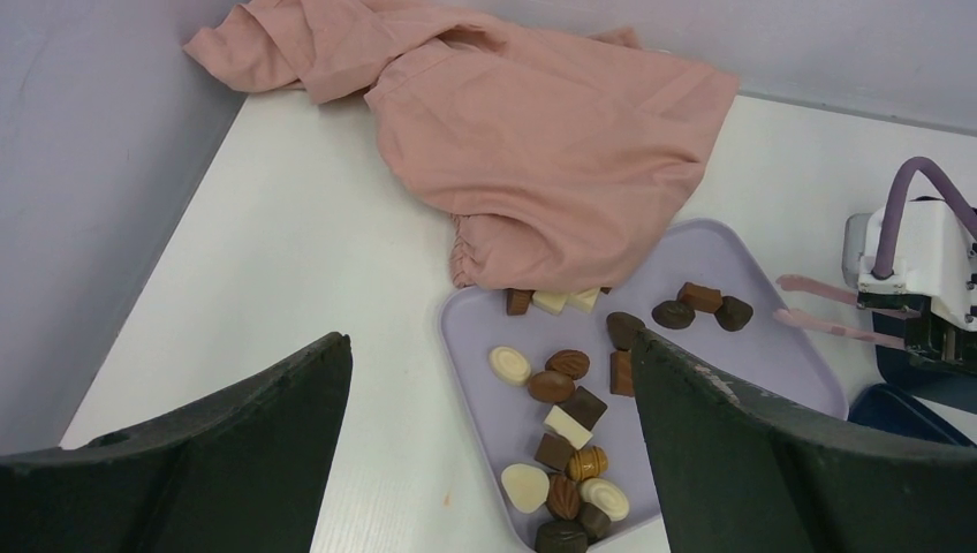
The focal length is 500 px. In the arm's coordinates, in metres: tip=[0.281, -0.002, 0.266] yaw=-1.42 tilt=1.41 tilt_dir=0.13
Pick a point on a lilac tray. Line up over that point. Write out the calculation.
Lilac tray: at (764, 354)
Where the gripper would land: (465, 474)
Gap right in the image ≈ 0.263 m
Gap up in the image ≈ 0.101 m
Image right, in the arm's axes = (cos(yaw), sin(yaw)) = (cos(-1.42), sin(-1.42)) = (0.150, -0.989)
Image up, in the arm's axes = (-sin(yaw), cos(yaw)) = (0.989, 0.150)
Move = gap right × image right + gap up × image up = 0.263 × (0.150, -0.989) + 0.101 × (0.989, 0.150) = (0.139, -0.245) m
Goal = tip + move = (0.281, -0.002) + (0.139, -0.245) = (0.420, -0.247) m
Length of the move = √(0.139² + (-0.245)²) = 0.282 m
Lined up before moving (within 0.02 m)? 0.282 ≥ 0.02, so no
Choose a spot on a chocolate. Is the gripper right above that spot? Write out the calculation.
Chocolate: at (673, 313)
Where the gripper would land: (465, 474)
Gap right in the image ≈ 0.178 m
Gap up in the image ≈ 0.130 m
Image right, in the arm's axes = (cos(yaw), sin(yaw)) = (cos(-1.42), sin(-1.42)) = (0.150, -0.989)
Image up, in the arm's axes = (-sin(yaw), cos(yaw)) = (0.989, 0.150)
Move = gap right × image right + gap up × image up = 0.178 × (0.150, -0.989) + 0.130 × (0.989, 0.150) = (0.155, -0.157) m
Goal = tip + move = (0.281, -0.002) + (0.155, -0.157) = (0.436, -0.159) m
Length of the move = √(0.155² + (-0.157)²) = 0.221 m
Lined up (within 0.02 m)? 0.221 ≥ 0.02, so no
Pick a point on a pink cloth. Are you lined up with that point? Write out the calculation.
Pink cloth: at (547, 127)
Where the gripper would land: (465, 474)
Gap right in the image ≈ 0.070 m
Gap up in the image ≈ 0.302 m
Image right, in the arm's axes = (cos(yaw), sin(yaw)) = (cos(-1.42), sin(-1.42)) = (0.150, -0.989)
Image up, in the arm's axes = (-sin(yaw), cos(yaw)) = (0.989, 0.150)
Move = gap right × image right + gap up × image up = 0.070 × (0.150, -0.989) + 0.302 × (0.989, 0.150) = (0.309, -0.024) m
Goal = tip + move = (0.281, -0.002) + (0.309, -0.024) = (0.590, -0.026) m
Length of the move = √(0.309² + (-0.024)²) = 0.310 m
Lined up (within 0.02 m)? 0.310 ≥ 0.02, so no
